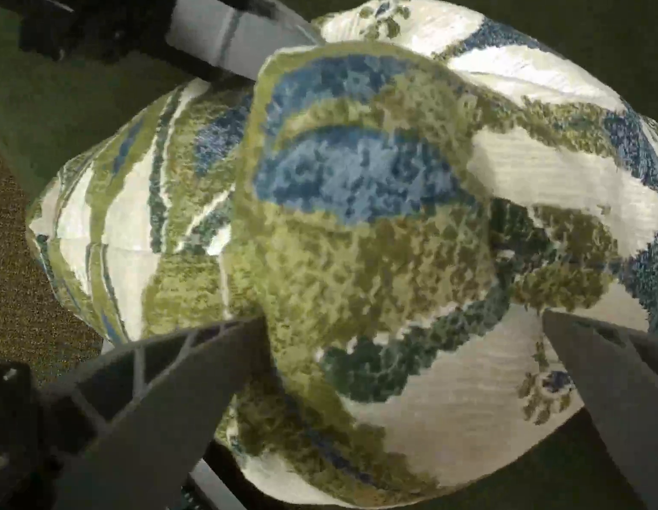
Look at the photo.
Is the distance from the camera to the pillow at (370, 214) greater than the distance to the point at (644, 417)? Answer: Yes
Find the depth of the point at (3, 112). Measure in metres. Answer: ~0.511 m
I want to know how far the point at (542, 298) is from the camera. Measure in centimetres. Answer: ~11.6 cm
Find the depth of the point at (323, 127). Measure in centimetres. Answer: ~10.2 cm
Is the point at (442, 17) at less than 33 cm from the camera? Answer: Yes
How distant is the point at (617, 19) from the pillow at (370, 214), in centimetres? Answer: ~53.5 cm
